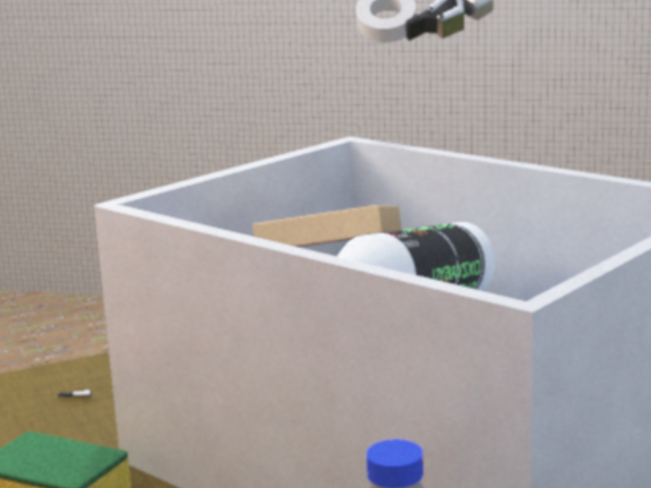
[INFO] distance camera to the point at <312, 193>: 42 inches.
[INFO] the point at <187, 444> depth from viewpoint: 35 inches.
[INFO] depth at the point at <217, 218>: 39 inches.
[INFO] line length the box near <331, 226> to the sponge near <52, 480>: 11 inches.
[INFO] camera depth of the box near <331, 226>: 36 inches.
[INFO] estimated depth of the sponge near <52, 480>: 34 inches.
